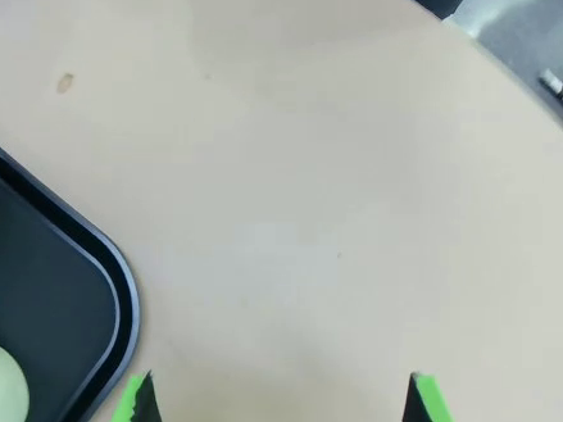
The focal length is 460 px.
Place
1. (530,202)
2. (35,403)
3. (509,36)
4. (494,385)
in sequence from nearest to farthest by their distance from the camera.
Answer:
(35,403), (494,385), (530,202), (509,36)

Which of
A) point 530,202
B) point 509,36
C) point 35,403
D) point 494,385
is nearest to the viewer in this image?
point 35,403

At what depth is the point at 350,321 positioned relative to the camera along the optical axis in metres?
0.275

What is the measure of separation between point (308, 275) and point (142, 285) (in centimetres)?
10.0

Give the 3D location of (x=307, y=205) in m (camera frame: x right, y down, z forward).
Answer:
(0.016, -0.003, 0.289)

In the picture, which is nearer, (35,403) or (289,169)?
(35,403)

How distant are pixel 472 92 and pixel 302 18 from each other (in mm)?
144

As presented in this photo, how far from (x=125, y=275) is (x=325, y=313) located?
12.1cm

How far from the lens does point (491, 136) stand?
0.330 metres

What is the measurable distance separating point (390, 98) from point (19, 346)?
0.976 feet

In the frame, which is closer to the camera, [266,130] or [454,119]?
[266,130]

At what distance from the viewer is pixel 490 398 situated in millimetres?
278

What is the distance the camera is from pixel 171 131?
0.286 m

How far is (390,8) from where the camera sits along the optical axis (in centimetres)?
34.6

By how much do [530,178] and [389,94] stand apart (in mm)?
132

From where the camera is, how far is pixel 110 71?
0.954ft

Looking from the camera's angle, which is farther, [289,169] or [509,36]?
[509,36]

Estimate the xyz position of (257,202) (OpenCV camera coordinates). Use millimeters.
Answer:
(-15, -6, 284)

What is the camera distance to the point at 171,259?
0.266 meters

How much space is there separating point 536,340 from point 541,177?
0.423 ft

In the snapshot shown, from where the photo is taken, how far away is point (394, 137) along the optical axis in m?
0.313

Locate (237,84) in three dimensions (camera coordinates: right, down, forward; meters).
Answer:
(-0.029, -0.086, 0.303)

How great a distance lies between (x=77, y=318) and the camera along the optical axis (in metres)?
0.245
